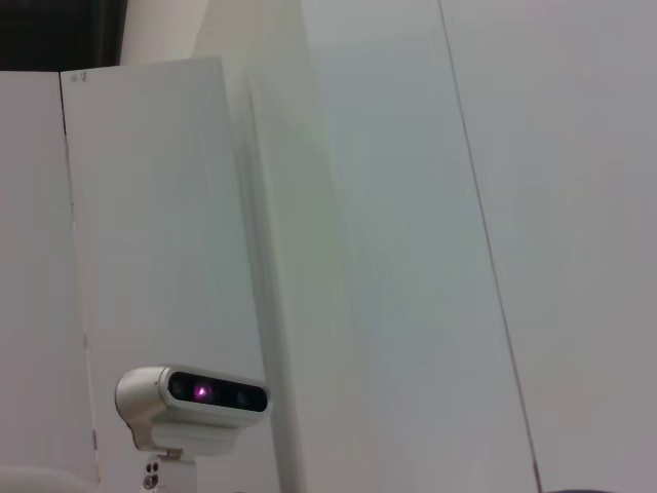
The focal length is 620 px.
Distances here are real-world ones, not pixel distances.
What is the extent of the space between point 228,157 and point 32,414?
0.644m

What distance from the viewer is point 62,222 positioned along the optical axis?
1294mm

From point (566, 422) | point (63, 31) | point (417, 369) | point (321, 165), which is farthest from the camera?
point (63, 31)

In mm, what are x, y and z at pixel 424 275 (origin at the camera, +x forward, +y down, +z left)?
(788, 34, -113)

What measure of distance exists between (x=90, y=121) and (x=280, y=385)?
69.8 centimetres

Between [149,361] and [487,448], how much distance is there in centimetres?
79.3

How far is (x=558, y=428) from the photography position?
60.2cm

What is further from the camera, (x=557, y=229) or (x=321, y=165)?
(x=321, y=165)

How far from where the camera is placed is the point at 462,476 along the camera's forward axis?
75.9 centimetres

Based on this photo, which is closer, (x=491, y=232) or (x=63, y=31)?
(x=491, y=232)

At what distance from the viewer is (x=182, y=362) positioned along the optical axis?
4.207 feet

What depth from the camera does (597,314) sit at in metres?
0.545

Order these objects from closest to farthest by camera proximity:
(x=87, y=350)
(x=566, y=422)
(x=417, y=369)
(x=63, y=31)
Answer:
(x=566, y=422) < (x=417, y=369) < (x=87, y=350) < (x=63, y=31)

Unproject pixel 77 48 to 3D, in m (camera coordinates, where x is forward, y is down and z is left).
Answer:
(2.877, -0.918, 1.182)

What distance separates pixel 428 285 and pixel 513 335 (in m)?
0.158

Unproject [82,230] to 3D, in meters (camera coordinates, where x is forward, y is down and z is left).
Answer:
(1.297, -0.038, 0.524)

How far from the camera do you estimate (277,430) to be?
1385 millimetres

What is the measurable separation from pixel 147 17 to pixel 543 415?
2.059m

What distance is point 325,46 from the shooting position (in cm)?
98.4

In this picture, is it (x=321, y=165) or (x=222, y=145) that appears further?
(x=222, y=145)

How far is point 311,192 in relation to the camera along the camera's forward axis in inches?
43.29

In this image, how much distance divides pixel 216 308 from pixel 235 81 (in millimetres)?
531

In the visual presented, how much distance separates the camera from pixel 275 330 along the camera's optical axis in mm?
1349
